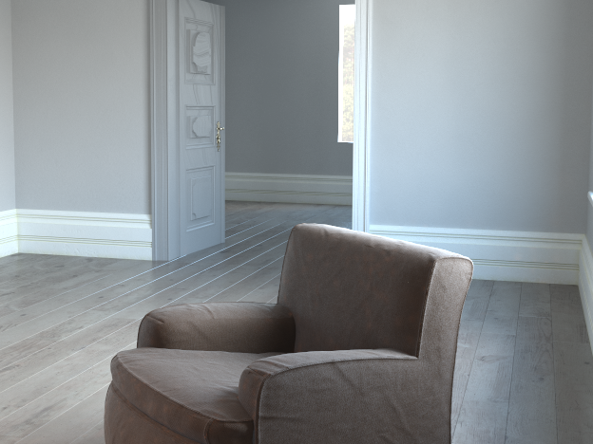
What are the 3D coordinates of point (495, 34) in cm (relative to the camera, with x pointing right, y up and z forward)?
(139, 131, 575)

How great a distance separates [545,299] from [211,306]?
10.2ft

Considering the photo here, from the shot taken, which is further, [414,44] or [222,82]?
[222,82]

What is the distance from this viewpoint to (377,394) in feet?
7.86

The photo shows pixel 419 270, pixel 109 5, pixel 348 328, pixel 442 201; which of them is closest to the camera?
pixel 419 270

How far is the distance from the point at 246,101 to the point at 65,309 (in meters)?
5.86

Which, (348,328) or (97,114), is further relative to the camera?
(97,114)

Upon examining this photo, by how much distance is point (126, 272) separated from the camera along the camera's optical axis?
6.19 m

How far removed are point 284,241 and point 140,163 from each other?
159cm

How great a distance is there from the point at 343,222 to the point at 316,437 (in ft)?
21.5

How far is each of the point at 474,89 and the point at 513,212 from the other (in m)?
0.91

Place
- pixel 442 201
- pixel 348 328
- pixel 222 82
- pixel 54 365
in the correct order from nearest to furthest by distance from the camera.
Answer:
1. pixel 348 328
2. pixel 54 365
3. pixel 442 201
4. pixel 222 82

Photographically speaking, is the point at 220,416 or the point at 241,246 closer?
the point at 220,416

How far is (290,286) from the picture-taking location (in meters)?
3.02

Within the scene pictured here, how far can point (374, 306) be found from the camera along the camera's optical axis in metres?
2.61

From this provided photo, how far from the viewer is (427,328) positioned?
2.48 m

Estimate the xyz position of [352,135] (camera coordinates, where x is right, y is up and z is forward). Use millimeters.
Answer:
(839, 1311, 12623)

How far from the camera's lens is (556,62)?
5.66m

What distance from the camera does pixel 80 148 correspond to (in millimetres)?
6763

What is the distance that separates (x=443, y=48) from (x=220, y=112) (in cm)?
225

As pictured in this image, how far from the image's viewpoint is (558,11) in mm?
5611

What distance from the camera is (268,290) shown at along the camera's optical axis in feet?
18.4

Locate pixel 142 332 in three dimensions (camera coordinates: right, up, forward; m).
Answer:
(-0.50, -0.36, 2.81)
